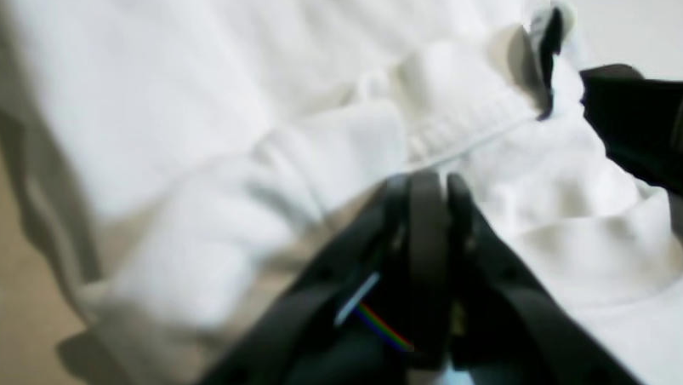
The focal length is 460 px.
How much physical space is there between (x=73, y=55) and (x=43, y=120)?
0.017m

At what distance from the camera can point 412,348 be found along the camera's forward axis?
0.318 feet

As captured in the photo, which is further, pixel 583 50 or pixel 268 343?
pixel 583 50

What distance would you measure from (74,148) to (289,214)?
45 mm

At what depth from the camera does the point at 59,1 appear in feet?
0.385

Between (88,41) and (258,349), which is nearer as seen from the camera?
(258,349)

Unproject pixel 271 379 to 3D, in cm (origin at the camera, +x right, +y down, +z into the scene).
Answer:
(-0.9, 2.5, 6.3)

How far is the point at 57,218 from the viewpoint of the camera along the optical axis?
104 mm

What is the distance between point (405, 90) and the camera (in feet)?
0.468

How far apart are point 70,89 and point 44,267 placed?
1.50 inches

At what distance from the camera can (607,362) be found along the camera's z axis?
0.058 metres

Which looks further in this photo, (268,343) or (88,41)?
(88,41)

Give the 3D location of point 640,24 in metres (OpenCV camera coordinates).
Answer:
(0.198, -0.113, 0.286)

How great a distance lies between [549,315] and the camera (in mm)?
68

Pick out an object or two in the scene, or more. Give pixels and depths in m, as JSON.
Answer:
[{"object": "T-shirt", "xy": [227, 43], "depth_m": 0.134}]

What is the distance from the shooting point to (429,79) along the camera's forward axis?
14.1cm

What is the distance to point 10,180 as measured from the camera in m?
0.104
